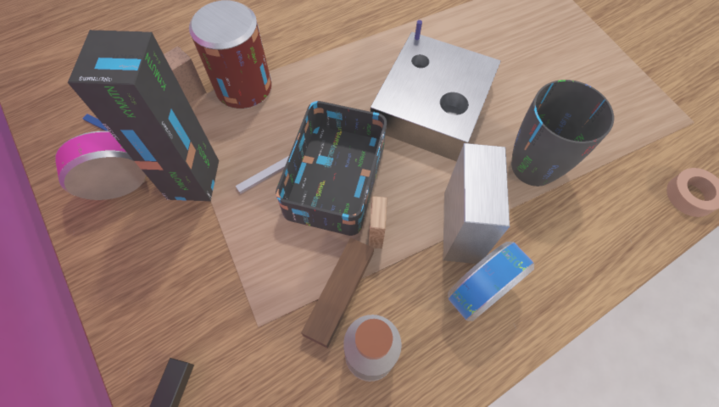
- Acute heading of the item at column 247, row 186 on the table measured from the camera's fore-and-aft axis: 54°
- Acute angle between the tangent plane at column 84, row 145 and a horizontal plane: 2°
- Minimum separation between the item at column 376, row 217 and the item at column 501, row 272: 8.4 centimeters
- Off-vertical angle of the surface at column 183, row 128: 0°
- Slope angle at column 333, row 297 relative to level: 0°
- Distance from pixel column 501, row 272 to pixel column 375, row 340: 13.0 centimeters
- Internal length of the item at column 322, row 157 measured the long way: 13.0 centimeters
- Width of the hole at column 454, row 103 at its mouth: 3.4 centimeters
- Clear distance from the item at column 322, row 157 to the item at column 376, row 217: 0.7 centimeters
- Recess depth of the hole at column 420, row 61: 1.8 centimeters
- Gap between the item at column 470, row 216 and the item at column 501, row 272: 0.5 centimeters
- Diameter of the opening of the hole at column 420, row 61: 2.3 centimeters
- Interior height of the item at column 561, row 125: 10.7 centimeters
